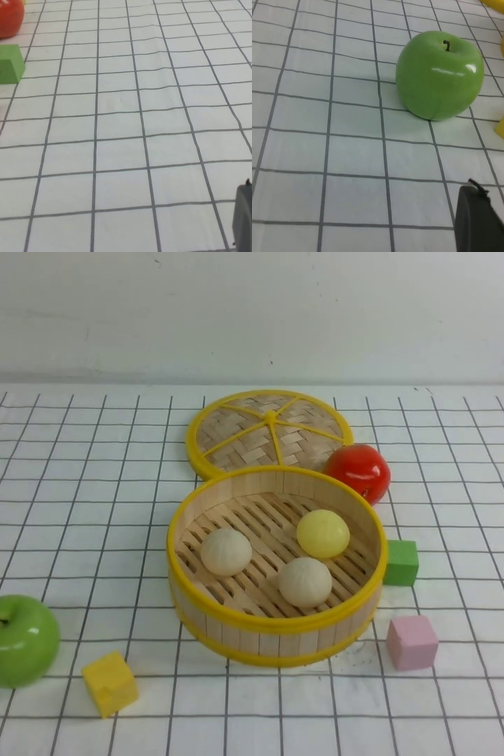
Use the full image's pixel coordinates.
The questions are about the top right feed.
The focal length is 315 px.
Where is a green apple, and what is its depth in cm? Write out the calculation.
Position in the image: (439, 73)
Edges: (422, 118), (454, 35)
Apparent size = sqrt((454 - 422)**2 + (118 - 35)**2) = 89 px
True size ~ 7.8 cm
Depth = focal length * true size / apparent size = 315 * 7.8 / 89 = 27.6 cm
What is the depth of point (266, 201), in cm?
20.7
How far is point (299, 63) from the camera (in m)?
0.313
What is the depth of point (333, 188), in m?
0.224
